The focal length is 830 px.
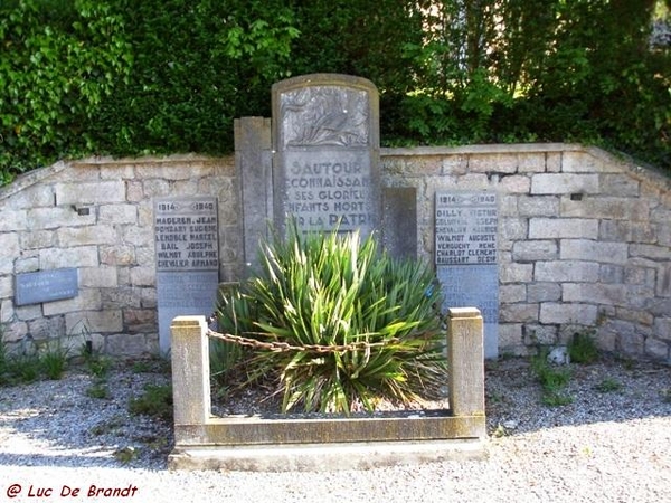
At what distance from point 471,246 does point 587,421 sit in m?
2.16

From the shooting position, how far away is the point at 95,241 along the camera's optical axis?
740cm

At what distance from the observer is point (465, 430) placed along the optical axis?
4797mm

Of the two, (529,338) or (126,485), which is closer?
(126,485)

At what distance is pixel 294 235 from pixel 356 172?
1.32 meters

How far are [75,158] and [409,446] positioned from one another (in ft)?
13.5

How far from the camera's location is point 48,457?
5000 mm

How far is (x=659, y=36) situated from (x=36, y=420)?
19.3 ft

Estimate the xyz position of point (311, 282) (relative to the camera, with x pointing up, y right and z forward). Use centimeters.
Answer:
(-20, -15, 527)

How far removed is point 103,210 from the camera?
737cm

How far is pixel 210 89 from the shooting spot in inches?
282

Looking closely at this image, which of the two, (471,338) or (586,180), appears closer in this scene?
(471,338)

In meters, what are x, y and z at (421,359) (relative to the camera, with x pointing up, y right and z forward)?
(-0.71, 0.56, 5.45)

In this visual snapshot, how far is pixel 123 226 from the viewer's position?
739 cm

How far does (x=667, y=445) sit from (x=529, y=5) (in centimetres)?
400

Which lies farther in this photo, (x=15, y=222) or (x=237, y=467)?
(x=15, y=222)

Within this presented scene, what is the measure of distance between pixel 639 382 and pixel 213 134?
404cm

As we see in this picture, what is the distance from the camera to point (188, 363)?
4789mm

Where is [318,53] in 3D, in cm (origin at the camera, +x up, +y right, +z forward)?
(174, -15, 727)

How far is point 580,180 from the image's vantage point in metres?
7.23

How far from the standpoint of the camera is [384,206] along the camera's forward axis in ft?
23.0
